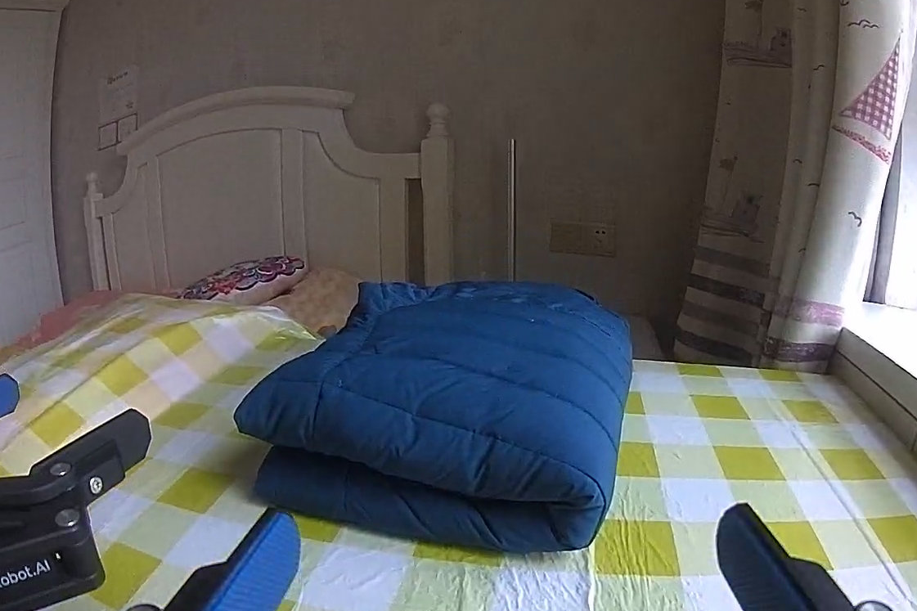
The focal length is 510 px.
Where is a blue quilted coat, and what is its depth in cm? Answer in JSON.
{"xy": [452, 404], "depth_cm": 29.0}
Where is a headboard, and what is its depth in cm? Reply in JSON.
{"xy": [264, 191], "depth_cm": 124.8}
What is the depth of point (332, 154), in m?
1.20
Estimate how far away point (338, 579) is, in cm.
26.9
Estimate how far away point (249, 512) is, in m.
0.32
